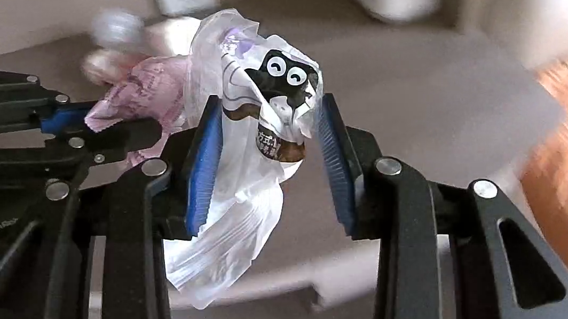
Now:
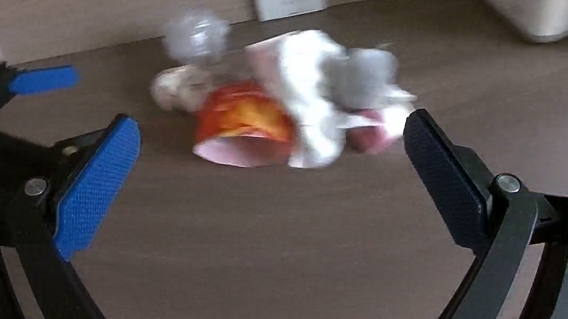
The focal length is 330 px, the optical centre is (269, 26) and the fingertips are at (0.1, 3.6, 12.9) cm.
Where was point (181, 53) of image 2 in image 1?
[106, 42]
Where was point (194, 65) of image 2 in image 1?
[113, 48]
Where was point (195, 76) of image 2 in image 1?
[114, 54]
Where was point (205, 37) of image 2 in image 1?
[124, 30]
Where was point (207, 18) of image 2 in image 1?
[124, 15]
